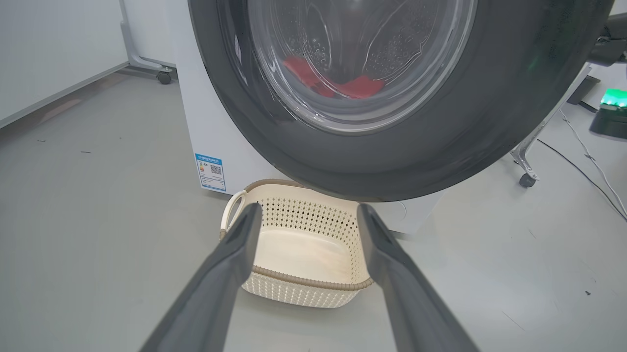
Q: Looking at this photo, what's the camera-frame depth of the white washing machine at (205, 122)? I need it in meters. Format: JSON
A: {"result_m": 0.414}
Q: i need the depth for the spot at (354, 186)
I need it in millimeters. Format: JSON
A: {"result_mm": 355}
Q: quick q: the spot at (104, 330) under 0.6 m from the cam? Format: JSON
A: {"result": true}
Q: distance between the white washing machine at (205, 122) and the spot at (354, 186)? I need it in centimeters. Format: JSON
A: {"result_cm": 28.0}
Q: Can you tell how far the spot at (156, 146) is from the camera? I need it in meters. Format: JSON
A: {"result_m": 0.603}
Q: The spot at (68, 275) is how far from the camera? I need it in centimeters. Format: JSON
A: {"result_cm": 35.7}
